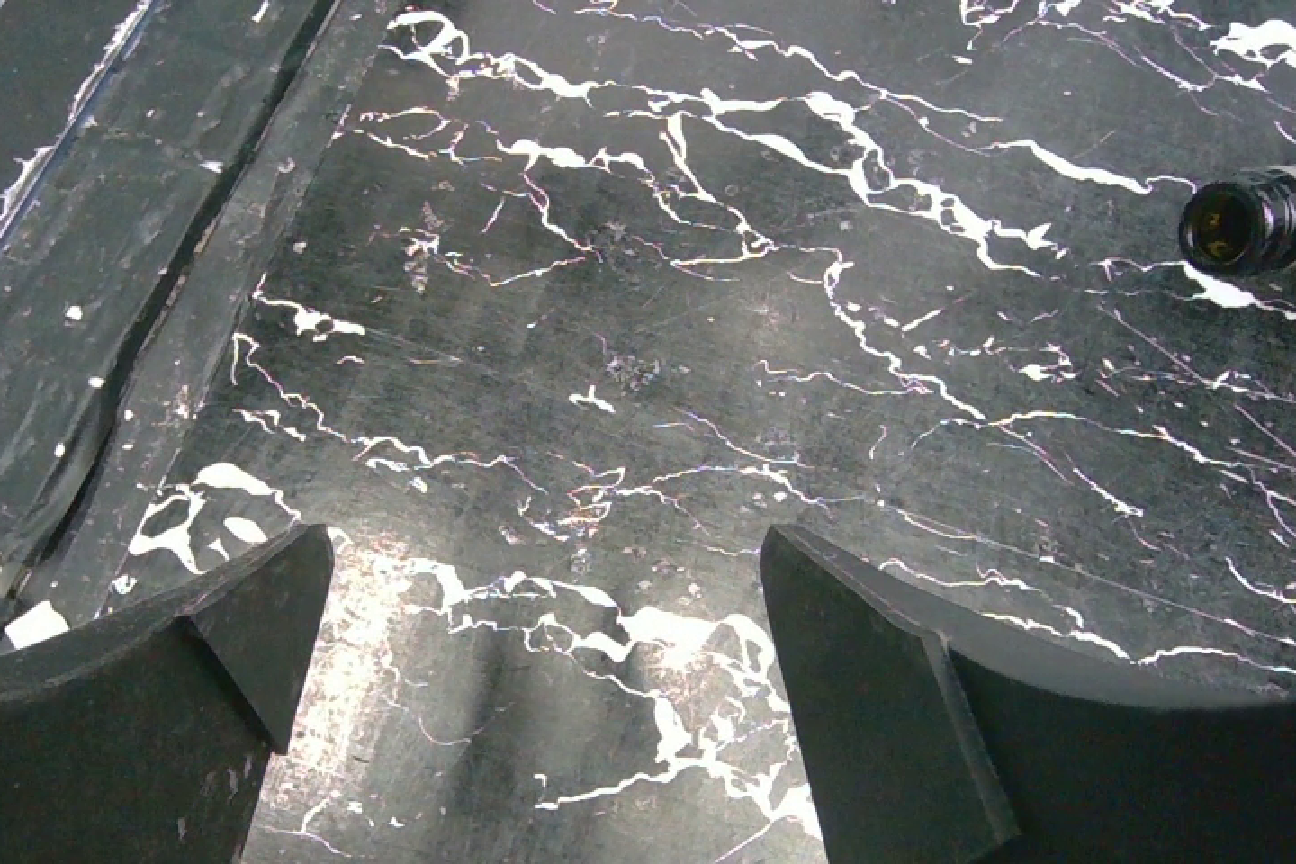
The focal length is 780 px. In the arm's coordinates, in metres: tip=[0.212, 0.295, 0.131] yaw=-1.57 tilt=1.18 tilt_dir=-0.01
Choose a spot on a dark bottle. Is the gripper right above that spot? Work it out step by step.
Dark bottle: pixel (1244, 229)
Where the gripper would land: (529, 601)
Error right in the image: about 0.189 m
Error up in the image: about 0.088 m
Image right, in the arm's axes = (cos(yaw), sin(yaw)) = (cos(-1.57), sin(-1.57)) = (0.001, -1.000)
Image up, in the arm's axes = (-sin(yaw), cos(yaw)) = (1.000, 0.001)
Move = error right * image right + error up * image up = 0.189 * (0.001, -1.000) + 0.088 * (1.000, 0.001) = (0.088, -0.189) m
Target = tip + move = (0.212, 0.295) + (0.088, -0.189) = (0.300, 0.106) m
Length of the move = sqrt(0.088^2 + (-0.189)^2) = 0.208 m
Lined up (within 0.02 m)? 0.208 >= 0.02, so no
